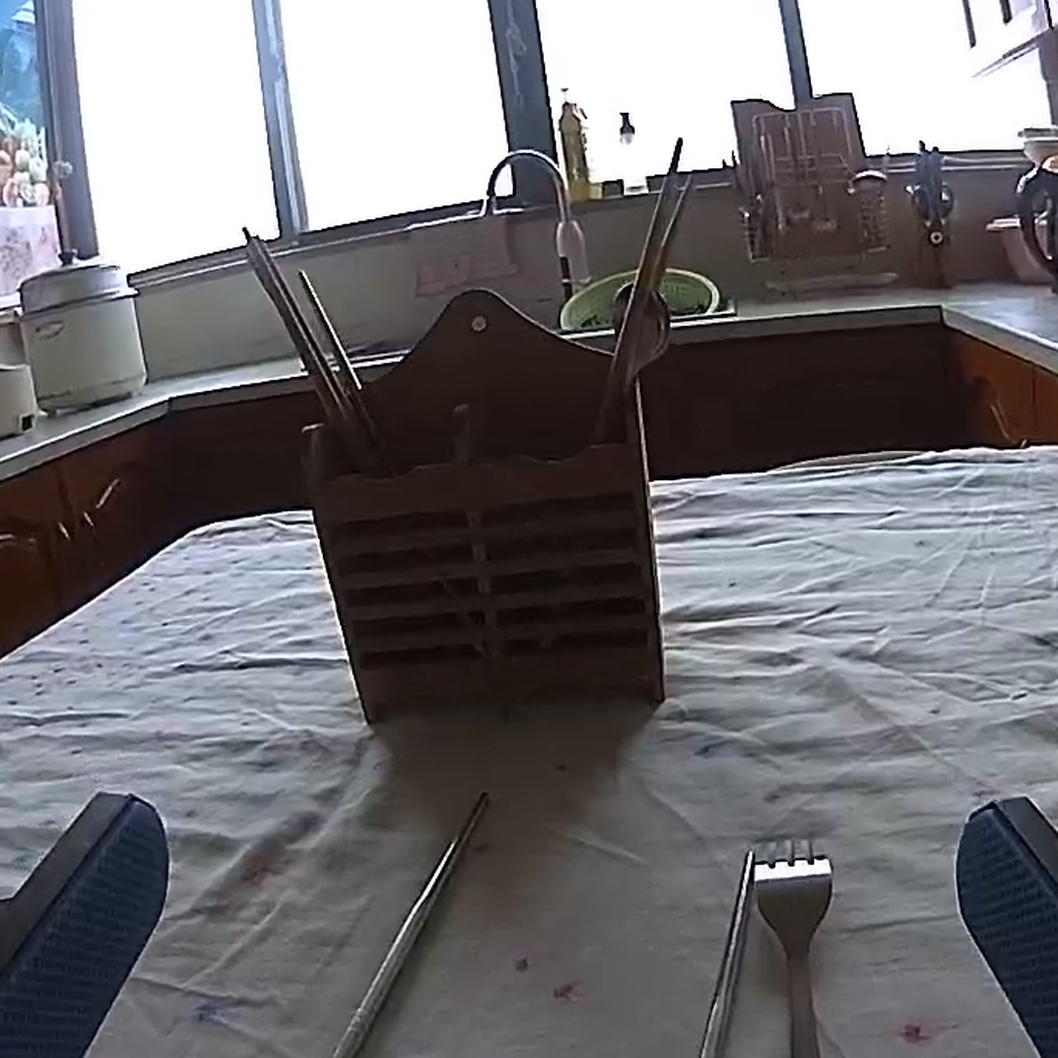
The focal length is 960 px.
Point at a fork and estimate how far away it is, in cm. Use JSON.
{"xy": [788, 890], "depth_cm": 25.8}
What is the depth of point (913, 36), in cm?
197.0
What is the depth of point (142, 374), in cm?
192.0
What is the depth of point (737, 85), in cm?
208.6
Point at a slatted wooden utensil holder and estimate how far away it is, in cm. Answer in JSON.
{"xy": [498, 569], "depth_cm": 40.9}
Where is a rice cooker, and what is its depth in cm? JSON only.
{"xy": [76, 311], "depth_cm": 175.7}
